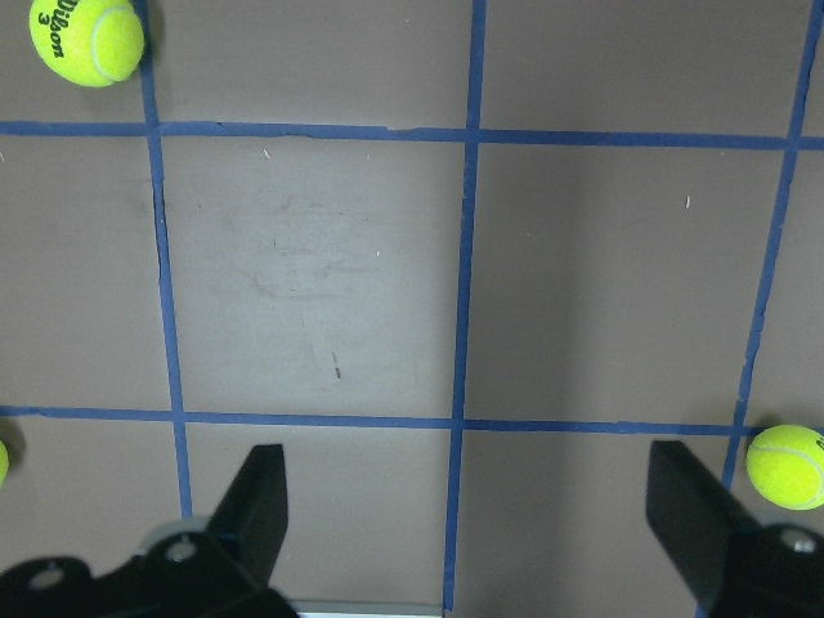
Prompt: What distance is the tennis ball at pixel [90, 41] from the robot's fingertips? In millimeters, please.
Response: 366 mm.

